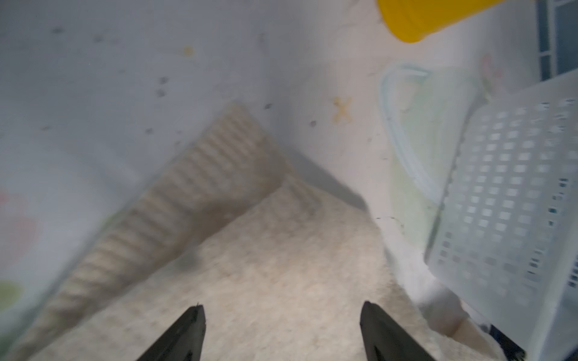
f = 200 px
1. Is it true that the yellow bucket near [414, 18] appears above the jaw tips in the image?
yep
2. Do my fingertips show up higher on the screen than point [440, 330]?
yep
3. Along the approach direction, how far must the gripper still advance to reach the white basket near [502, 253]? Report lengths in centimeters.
~7.1 cm
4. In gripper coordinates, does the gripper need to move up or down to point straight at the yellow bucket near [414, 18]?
up
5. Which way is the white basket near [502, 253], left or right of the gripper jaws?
right
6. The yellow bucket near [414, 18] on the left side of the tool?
nope
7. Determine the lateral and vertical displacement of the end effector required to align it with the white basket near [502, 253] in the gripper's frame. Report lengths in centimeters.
19.1 cm to the right and 3.6 cm down
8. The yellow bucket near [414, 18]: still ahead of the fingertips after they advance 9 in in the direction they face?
nope
